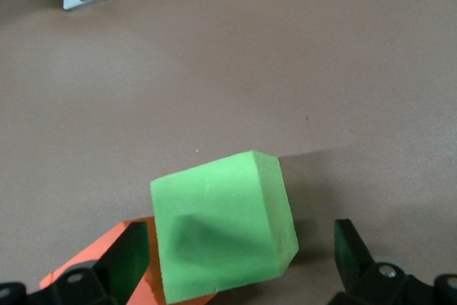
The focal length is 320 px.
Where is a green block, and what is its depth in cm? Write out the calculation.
Pixel: (225, 230)
Opposite edges: (206, 164), (235, 286)
Size in pixels = sqrt((235 - 206)**2 + (286 - 164)**2) = 125 px
Actual size ~ 5.8 cm
Distance from the camera = focal length * actual size / size in pixels = 320 * 5.8 / 125 = 14.8 cm
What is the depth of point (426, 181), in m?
0.18
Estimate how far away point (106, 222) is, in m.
0.24
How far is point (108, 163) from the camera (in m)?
0.25
